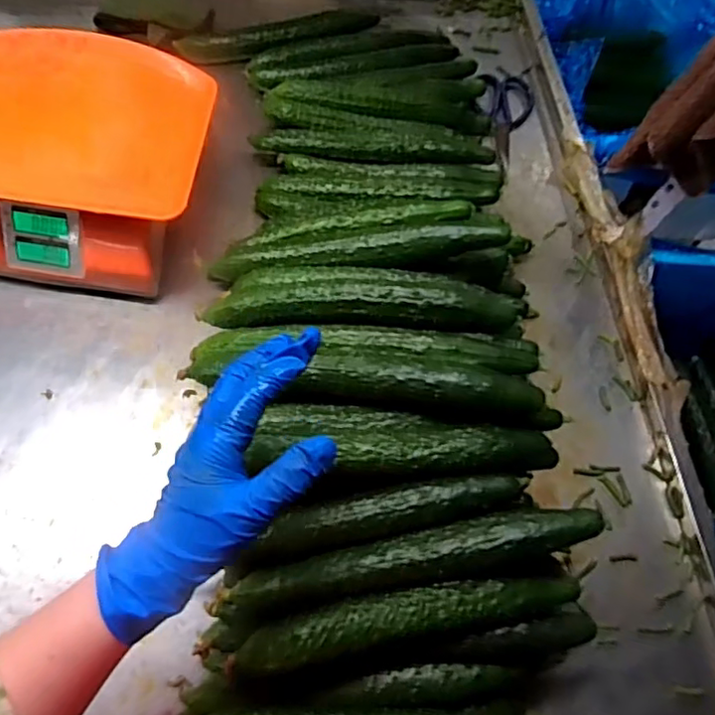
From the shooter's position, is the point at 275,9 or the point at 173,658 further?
the point at 275,9

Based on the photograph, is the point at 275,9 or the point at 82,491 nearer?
the point at 82,491

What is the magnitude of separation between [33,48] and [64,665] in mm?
626

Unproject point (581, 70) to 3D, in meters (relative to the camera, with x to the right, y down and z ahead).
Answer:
(0.347, -0.451, 1.004)

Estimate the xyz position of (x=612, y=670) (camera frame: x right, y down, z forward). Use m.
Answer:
(0.222, 0.278, 0.545)

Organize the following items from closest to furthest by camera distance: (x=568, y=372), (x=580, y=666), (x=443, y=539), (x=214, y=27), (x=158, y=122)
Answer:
(x=443, y=539) → (x=580, y=666) → (x=158, y=122) → (x=568, y=372) → (x=214, y=27)

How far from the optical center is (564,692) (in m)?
0.529

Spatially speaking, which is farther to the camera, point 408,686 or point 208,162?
point 208,162

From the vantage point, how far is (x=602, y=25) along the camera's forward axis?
3.721 ft

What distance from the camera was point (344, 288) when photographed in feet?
1.660

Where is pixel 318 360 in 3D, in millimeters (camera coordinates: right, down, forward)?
(-32, 3, 458)

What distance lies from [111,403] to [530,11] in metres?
0.842

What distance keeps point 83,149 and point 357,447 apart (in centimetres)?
41.4

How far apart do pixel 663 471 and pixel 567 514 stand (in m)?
0.259

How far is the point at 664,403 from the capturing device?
65.9cm

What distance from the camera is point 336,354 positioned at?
1.522 ft

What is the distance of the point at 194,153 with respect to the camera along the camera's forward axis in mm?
594

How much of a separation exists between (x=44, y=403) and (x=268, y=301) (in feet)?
0.864

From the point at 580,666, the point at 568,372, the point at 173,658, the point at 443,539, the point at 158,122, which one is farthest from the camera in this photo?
the point at 568,372

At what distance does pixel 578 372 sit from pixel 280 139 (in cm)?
43.6

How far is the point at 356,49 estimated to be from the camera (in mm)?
841

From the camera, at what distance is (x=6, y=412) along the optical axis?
0.564m

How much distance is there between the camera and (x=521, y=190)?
80.9cm
